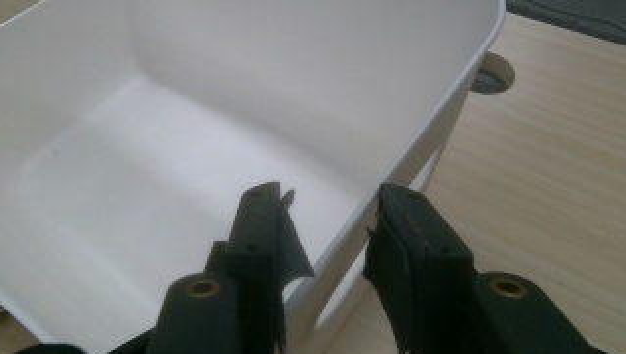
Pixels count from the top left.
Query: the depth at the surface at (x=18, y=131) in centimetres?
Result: 27.6 cm
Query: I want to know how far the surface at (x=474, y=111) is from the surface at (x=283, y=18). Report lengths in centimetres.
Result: 15.6 cm
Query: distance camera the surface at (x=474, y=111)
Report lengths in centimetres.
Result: 31.7 cm
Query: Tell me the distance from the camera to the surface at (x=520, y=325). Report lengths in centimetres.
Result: 6.2 cm
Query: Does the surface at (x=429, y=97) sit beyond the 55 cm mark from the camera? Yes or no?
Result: no
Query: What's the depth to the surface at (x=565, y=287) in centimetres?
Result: 24.3 cm
